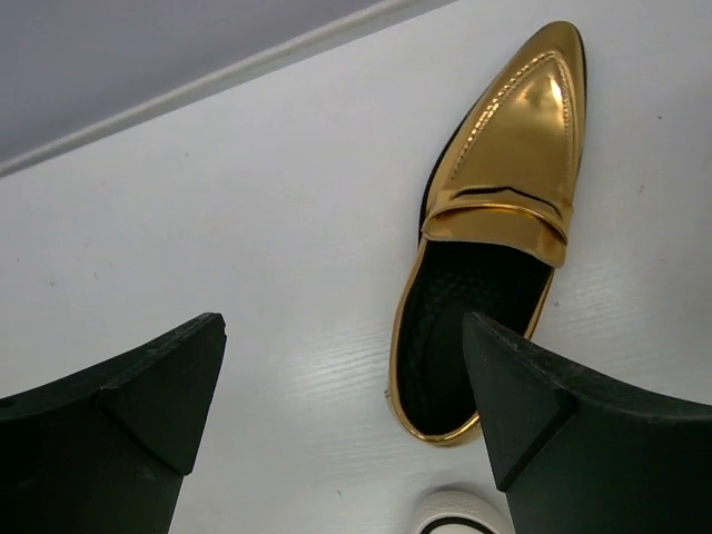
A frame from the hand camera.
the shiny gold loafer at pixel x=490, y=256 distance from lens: 25.9 cm
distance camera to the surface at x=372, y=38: 37.2 cm
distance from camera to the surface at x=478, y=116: 29.1 cm
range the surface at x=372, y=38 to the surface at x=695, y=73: 24.3 cm
